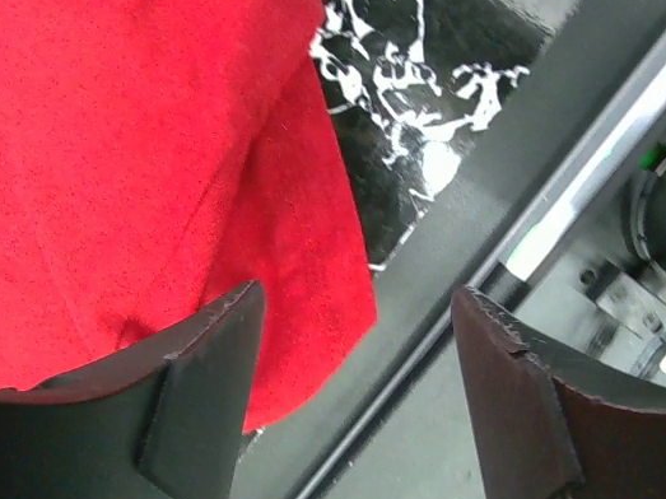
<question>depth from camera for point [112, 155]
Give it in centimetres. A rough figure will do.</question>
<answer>19 cm.</answer>
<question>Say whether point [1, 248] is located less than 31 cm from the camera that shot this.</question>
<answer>Yes.</answer>
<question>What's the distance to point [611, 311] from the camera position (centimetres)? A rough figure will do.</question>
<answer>20 cm.</answer>
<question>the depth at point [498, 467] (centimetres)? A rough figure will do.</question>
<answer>11 cm.</answer>
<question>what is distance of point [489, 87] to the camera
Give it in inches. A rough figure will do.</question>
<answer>7 in.</answer>
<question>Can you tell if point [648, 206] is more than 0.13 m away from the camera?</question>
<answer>Yes.</answer>
